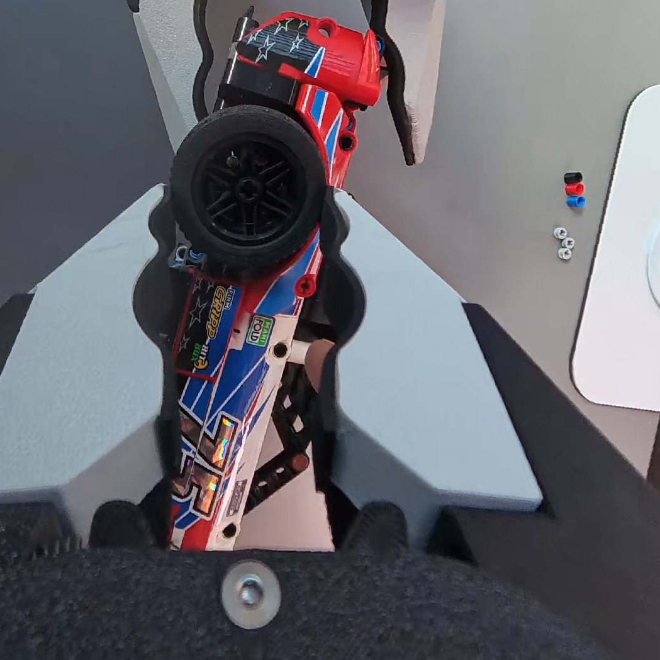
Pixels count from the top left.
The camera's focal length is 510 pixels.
1. So how far away from us is the black wheel at x=248, y=191 in this picture (mm)?
134 mm
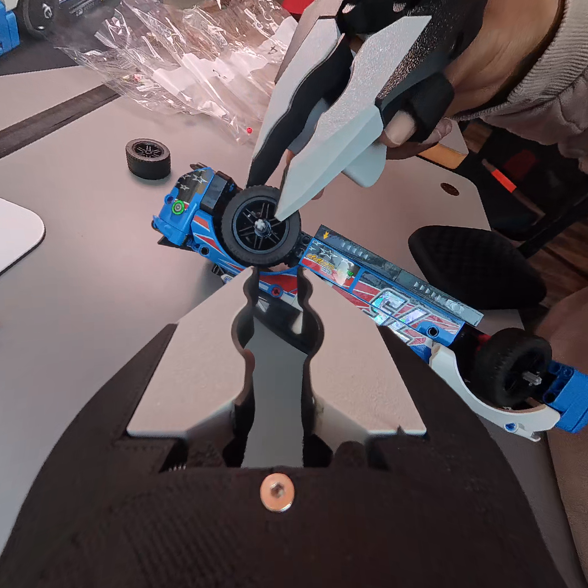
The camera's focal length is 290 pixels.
2. So how far away from us is the loose black wheel at x=148, y=158 in this picture (mm)?
288 mm
